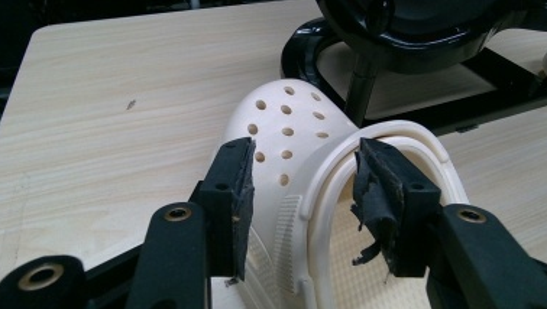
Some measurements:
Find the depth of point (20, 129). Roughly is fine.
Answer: About 28cm.
